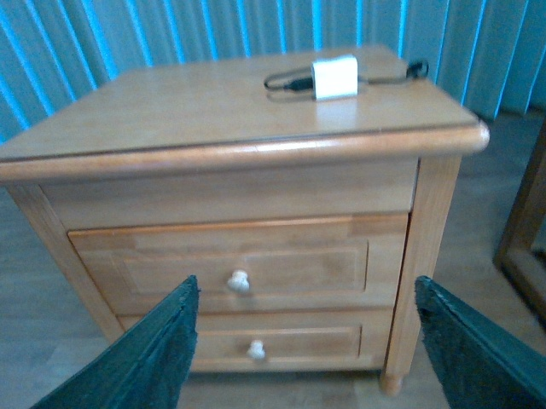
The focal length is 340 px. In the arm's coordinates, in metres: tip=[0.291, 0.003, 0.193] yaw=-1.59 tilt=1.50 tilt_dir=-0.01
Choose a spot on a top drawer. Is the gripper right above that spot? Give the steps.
Top drawer: at (299, 265)
Spot straight below the gripper: (314, 374)
Gap right in the image ≈ -0.011 m
Gap up in the image ≈ 0.216 m
Image right, in the arm's axes = (cos(yaw), sin(yaw)) = (cos(-1.59), sin(-1.59)) = (-0.019, -1.000)
Image up, in the arm's axes = (-sin(yaw), cos(yaw)) = (1.000, -0.019)
Move = gap right × image right + gap up × image up = -0.011 × (-0.019, -1.000) + 0.216 × (1.000, -0.019) = (0.216, 0.007) m
New position = tip + move = (0.291, 0.003) + (0.216, 0.007) = (0.507, 0.010) m
Length of the move = √(0.216² + 0.007²) = 0.216 m
Lined up (within 0.02 m)? 0.216 ≥ 0.02, so no
